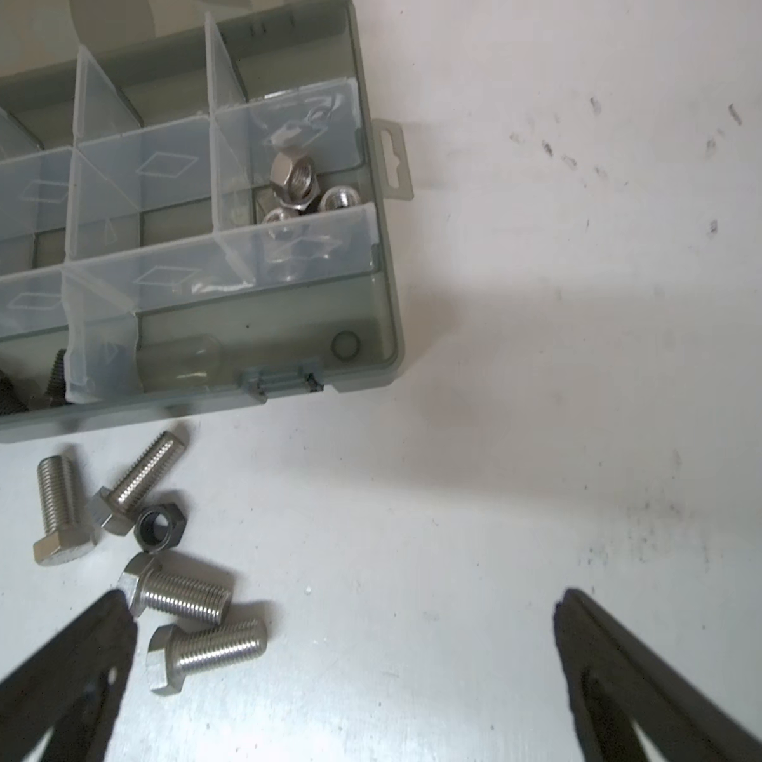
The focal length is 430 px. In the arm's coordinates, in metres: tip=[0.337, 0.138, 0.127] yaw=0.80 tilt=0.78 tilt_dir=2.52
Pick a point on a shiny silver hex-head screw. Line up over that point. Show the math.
Shiny silver hex-head screw: at (192, 599)
Going straight down, the gripper lands at: (372, 567)
Gap right in the picture: about -0.084 m
Gap up in the picture: about -0.014 m
Picture right, in the arm's axes = (cos(yaw), sin(yaw)) = (cos(0.80), sin(0.80)) = (0.697, 0.717)
Picture up, in the arm's axes = (-sin(yaw), cos(yaw)) = (-0.717, 0.697)
Move = gap right * picture right + gap up * picture up = -0.084 * (0.697, 0.717) + (-0.014) * (-0.717, 0.697) = (-0.049, -0.070) m
Goal = tip + move = (0.337, 0.138) + (-0.049, -0.070) = (0.288, 0.068) m
Length of the move = sqrt((-0.049)^2 + (-0.070)^2) = 0.085 m
Already lined up (within 0.02 m)? 0.085 >= 0.02, so no
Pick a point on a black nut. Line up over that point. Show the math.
Black nut: at (162, 519)
Going straight down, the gripper lands at: (372, 567)
Gap right in the picture: about -0.111 m
Gap up in the picture: about 0.019 m
Picture right, in the arm's axes = (cos(yaw), sin(yaw)) = (cos(0.80), sin(0.80)) = (0.697, 0.717)
Picture up, in the arm's axes = (-sin(yaw), cos(yaw)) = (-0.717, 0.697)
Move = gap right * picture right + gap up * picture up = -0.111 * (0.697, 0.717) + 0.019 * (-0.717, 0.697) = (-0.091, -0.066) m
Goal = tip + move = (0.337, 0.138) + (-0.091, -0.066) = (0.246, 0.072) m
Length of the move = sqrt((-0.091)^2 + (-0.066)^2) = 0.112 m
Already lined up (within 0.02 m)? 0.112 >= 0.02, so no
